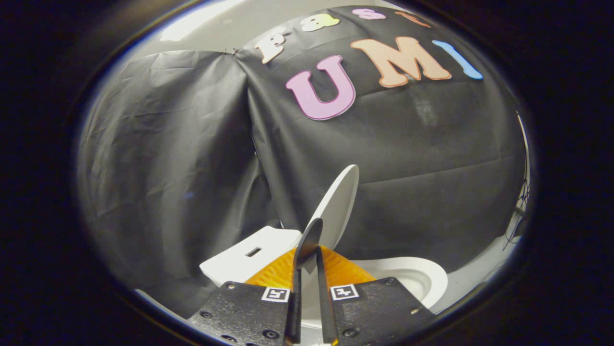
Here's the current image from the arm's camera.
**Question:** What's farther from the viewpoint: pixel x=189, y=241 or pixel x=298, y=118? Answer in a sentence.
**Answer:** Pixel x=298, y=118 is more distant.

**Question:** How far back from the lens is pixel x=277, y=123? Answer in a sentence.
**Answer:** The camera is 0.614 m from pixel x=277, y=123.

**Question:** How much distance lies between pixel x=298, y=118 and pixel x=216, y=94, point to point? Tell me briefly.
**Answer:** Estimated: 0.425 m.

**Question:** What distance separates pixel x=197, y=260 from the camera? Answer in a sentence.
**Answer:** Pixel x=197, y=260 sits about 0.323 m away.

**Question:** Please report the distance between the lens and pixel x=216, y=94. Tell me briefly.
**Answer:** 0.511 m or so.

**Question:** What's the distance to pixel x=215, y=76 from the camera position? Tell me briefly.
**Answer:** Estimated at 0.498 m.

